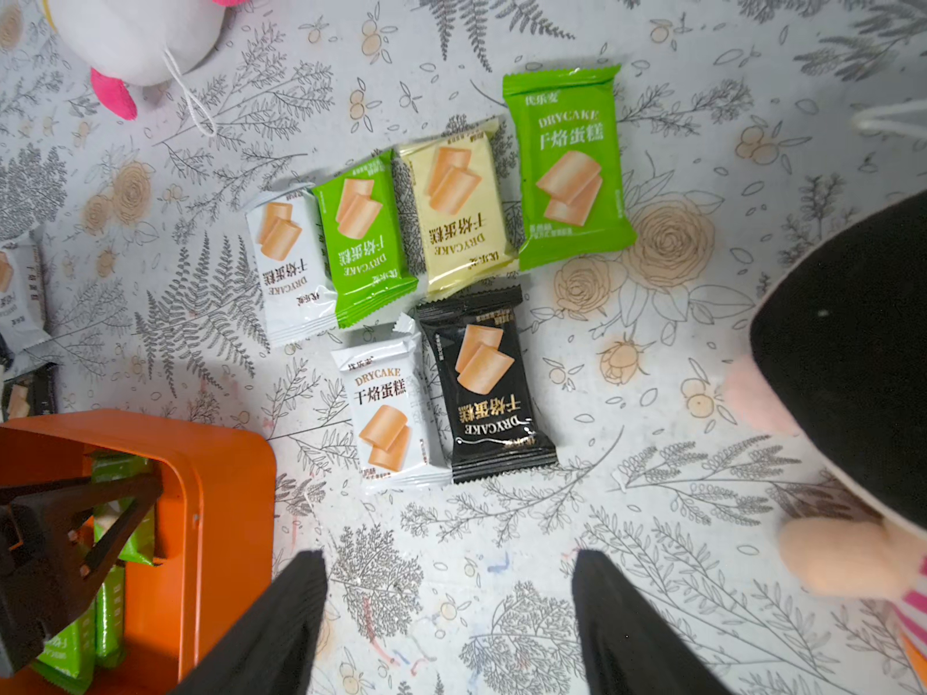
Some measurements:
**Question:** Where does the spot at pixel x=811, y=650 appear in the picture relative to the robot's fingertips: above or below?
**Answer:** The spot at pixel x=811, y=650 appears below the robot's fingertips in the picture.

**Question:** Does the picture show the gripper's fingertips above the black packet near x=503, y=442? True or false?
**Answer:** False.

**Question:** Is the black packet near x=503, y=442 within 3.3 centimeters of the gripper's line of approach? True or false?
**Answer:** false

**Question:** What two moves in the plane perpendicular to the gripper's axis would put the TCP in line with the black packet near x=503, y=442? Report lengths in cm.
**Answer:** The sideways and vertical offset from the gripper's axis to the black packet near x=503, y=442 is 2.5 centimeters to the right and 3.6 centimeters down.

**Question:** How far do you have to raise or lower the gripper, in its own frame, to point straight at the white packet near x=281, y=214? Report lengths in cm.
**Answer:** The TCP, moving up or down in gripper coordinates to center on the white packet near x=281, y=214, needs to go 5.1 centimeters up.

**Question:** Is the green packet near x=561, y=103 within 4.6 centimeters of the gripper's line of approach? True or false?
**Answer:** false

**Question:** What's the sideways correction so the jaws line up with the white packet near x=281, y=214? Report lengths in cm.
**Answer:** Just about 10.0 centimeters to the left.

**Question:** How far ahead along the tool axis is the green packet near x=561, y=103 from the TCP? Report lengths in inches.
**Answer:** 5.8 inches.

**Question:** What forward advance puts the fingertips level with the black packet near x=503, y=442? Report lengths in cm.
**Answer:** Something like 9.0 centimeters.

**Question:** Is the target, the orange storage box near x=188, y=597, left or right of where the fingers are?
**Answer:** Should be left.

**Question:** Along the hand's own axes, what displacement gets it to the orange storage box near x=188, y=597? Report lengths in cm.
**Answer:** It's 13.3 centimeters to the left, 10.7 centimeters down and 6.1 centimeters forward in the gripper's frame.

